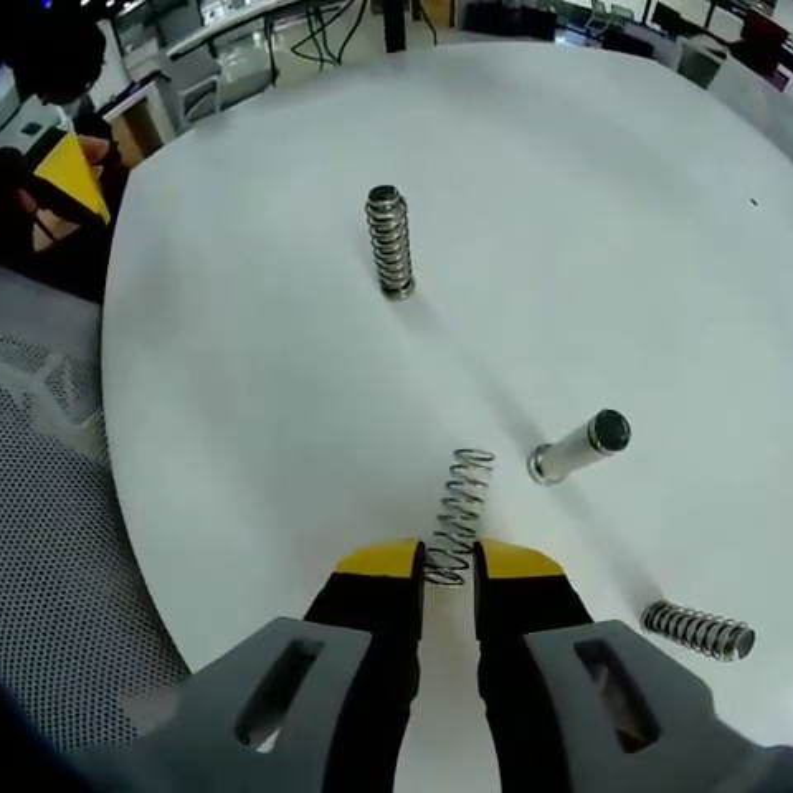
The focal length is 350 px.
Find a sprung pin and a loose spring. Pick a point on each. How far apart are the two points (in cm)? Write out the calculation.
Sprung pin: at (390, 238), depth ≈ 12.6 cm
Loose spring: at (461, 496), depth ≈ 12.9 cm
Gap across the image ≈ 10.3 cm
Depth gap = 12.9 - 12.6 = 0.3 cm
Straight-line distance = sqrt(gap across the image^2 + depth gap^2) = sqrt(10.3^2 + 0.3^2) = 10.3 cm
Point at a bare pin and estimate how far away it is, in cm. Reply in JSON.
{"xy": [580, 445], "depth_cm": 8.9}
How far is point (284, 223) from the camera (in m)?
0.184
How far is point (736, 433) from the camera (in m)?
0.136
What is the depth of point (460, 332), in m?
0.154
